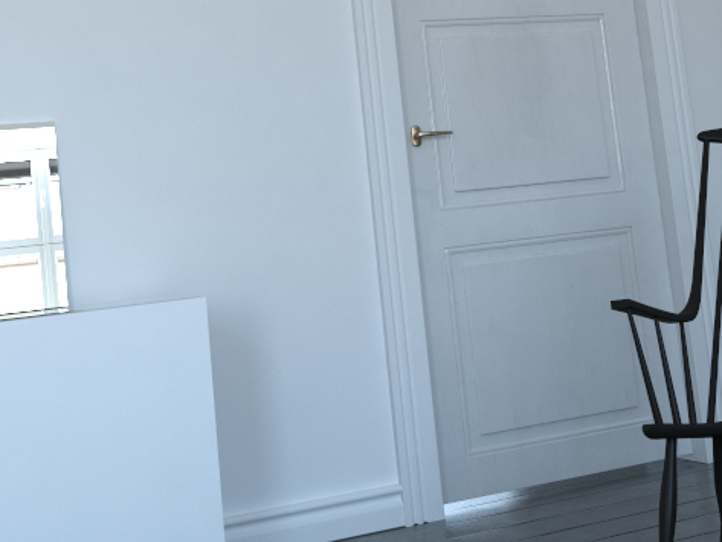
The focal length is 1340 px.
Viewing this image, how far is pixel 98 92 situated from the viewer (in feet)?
12.5

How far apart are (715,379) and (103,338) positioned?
1.41 m

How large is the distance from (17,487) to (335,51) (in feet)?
5.13

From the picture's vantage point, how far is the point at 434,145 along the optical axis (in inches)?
166

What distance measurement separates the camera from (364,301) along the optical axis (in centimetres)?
408

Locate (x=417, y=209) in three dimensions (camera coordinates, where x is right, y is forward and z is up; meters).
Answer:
(0.17, 4.20, 0.19)

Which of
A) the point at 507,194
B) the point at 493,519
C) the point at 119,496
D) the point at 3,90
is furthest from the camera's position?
the point at 507,194

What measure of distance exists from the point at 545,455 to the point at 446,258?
69 cm

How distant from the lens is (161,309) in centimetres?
331

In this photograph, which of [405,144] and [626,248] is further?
[626,248]

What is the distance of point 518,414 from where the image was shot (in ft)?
14.1

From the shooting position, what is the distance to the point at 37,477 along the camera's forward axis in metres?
3.22

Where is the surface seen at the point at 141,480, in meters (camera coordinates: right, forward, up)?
(-0.50, 3.29, -0.47)

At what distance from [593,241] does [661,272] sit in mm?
270

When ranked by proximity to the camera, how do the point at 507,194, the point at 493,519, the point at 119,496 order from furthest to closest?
the point at 507,194 → the point at 493,519 → the point at 119,496

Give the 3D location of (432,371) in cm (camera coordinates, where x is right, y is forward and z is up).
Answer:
(22, 420, -30)

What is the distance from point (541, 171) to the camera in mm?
4345

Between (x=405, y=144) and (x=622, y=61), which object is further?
(x=622, y=61)

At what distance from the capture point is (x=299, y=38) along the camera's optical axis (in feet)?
13.2

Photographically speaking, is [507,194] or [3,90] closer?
[3,90]

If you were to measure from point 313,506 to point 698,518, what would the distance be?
1066mm

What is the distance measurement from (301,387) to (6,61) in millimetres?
1236

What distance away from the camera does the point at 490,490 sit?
168 inches
